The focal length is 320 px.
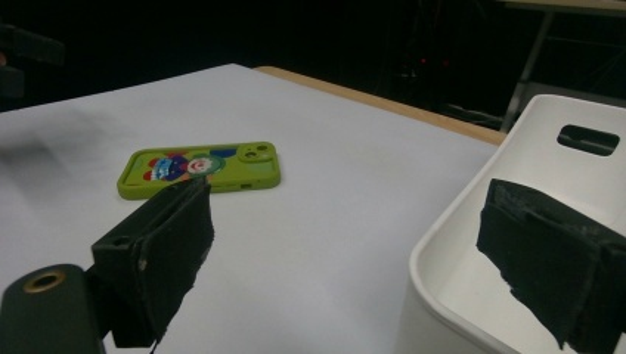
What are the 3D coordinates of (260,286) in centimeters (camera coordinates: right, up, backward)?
(-3.5, -7.6, -21.8)

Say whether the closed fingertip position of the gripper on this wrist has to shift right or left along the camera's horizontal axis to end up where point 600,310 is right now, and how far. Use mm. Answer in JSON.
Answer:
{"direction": "right", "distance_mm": 47}

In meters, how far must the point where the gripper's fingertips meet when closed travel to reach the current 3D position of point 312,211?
0.18

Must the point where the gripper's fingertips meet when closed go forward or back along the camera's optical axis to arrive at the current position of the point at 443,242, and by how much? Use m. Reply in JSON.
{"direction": "forward", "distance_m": 0.040}

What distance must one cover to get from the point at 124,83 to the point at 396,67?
1.27 meters

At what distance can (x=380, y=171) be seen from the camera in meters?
0.34

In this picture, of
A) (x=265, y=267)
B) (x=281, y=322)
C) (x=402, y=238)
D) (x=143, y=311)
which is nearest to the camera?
(x=143, y=311)

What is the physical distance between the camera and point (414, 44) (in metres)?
1.91

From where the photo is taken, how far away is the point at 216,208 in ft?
0.94

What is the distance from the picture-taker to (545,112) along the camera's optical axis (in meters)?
0.28

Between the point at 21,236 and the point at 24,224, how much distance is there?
16 millimetres

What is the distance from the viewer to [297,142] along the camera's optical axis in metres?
0.39

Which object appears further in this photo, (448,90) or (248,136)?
(448,90)

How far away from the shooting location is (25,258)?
233 millimetres

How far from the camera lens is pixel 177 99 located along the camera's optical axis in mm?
502

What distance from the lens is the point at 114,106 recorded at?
1.548 ft

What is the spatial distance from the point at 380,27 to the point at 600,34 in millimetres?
923

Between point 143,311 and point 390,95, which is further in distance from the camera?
point 390,95

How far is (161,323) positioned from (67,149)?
390 mm

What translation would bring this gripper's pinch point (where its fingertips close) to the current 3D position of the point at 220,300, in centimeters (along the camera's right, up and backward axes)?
(-6.9, -7.5, -9.7)

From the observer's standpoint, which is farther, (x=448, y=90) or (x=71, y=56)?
(x=448, y=90)

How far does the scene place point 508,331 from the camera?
191 mm

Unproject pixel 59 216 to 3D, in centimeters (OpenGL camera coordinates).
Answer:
(-21.5, -3.4, -27.1)

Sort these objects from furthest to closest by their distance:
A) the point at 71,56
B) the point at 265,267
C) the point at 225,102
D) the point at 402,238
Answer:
1. the point at 71,56
2. the point at 225,102
3. the point at 402,238
4. the point at 265,267

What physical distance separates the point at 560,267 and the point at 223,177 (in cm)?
27.7

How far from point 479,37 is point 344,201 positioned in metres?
1.66

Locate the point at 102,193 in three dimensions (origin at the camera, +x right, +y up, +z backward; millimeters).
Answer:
(-196, -17, -298)
